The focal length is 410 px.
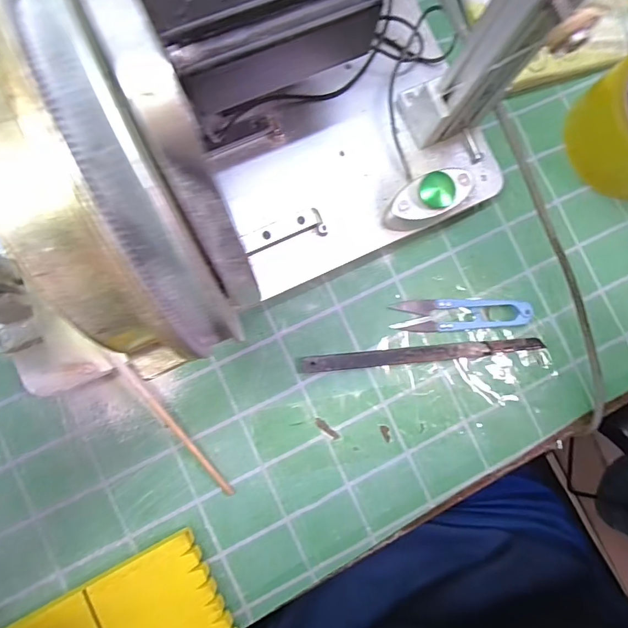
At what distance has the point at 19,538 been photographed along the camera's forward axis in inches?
10.54

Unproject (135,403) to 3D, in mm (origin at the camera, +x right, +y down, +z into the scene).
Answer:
(-120, 60, 279)

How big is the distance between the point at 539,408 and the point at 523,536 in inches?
4.67

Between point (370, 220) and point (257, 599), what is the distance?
0.27 m

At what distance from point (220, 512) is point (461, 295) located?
9.00 inches

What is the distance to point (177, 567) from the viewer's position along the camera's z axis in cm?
25.7

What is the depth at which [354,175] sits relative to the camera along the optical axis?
0.943 ft

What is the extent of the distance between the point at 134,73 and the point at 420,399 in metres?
0.27

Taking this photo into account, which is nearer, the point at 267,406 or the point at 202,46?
the point at 202,46

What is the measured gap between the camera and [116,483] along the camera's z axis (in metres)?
0.27

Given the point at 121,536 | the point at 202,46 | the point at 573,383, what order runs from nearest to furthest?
the point at 202,46 → the point at 121,536 → the point at 573,383

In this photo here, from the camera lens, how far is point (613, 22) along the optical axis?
323 millimetres

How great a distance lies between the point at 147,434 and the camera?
0.917 feet

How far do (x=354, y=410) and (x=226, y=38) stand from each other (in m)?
0.23

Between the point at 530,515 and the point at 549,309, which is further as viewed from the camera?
the point at 530,515

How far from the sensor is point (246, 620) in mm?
276

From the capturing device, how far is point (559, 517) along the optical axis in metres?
0.36

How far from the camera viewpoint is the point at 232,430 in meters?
0.28

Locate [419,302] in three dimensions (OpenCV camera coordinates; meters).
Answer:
(0.078, -0.009, 0.304)

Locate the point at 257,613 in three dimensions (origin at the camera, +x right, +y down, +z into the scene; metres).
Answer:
(-0.038, 0.200, 0.279)

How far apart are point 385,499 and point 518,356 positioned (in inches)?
5.62

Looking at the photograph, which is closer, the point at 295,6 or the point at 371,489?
the point at 295,6

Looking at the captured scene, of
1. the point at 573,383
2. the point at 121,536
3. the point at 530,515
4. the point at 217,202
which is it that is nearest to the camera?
the point at 217,202
